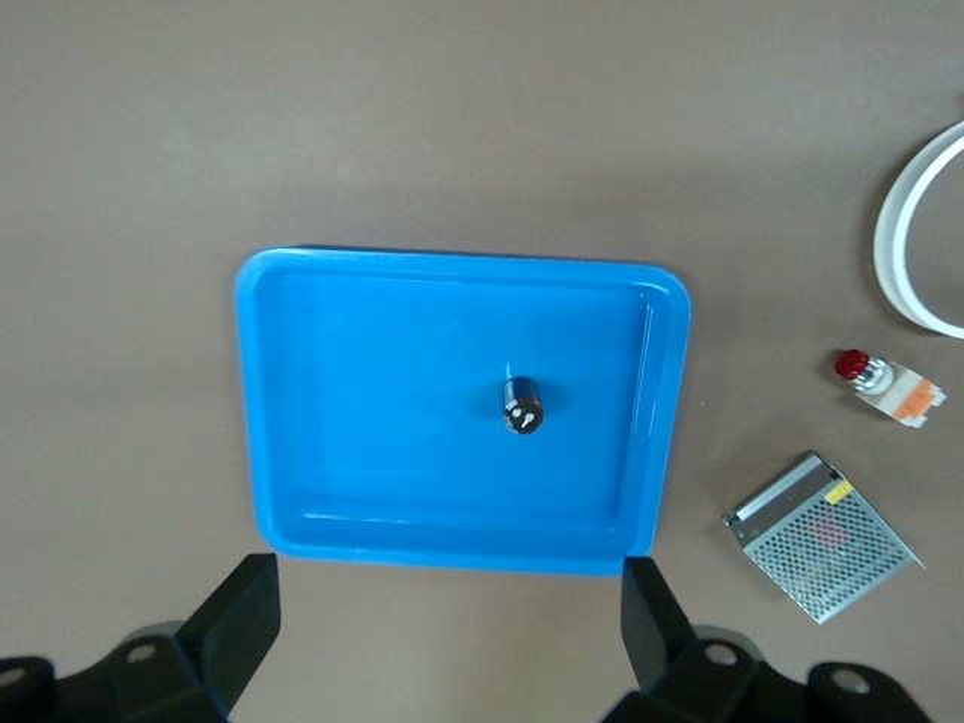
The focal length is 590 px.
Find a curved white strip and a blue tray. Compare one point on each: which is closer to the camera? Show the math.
Curved white strip: pixel (906, 195), depth: about 40.8 cm
Blue tray: pixel (380, 354), depth: about 46.7 cm
Depths: 40.8 < 46.7
Closer to the camera: curved white strip
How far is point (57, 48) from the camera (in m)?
0.403
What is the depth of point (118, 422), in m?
0.493
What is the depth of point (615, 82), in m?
0.405
